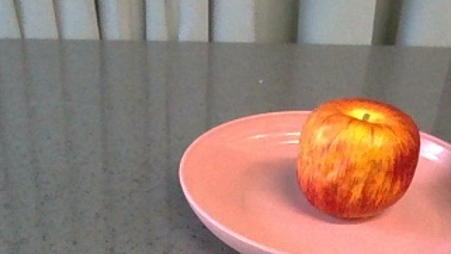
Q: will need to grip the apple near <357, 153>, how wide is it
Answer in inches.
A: 2.6 in
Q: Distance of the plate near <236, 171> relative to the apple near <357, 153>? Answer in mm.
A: 102 mm
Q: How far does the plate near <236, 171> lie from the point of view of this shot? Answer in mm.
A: 381 mm
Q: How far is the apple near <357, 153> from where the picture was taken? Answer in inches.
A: 11.8 in
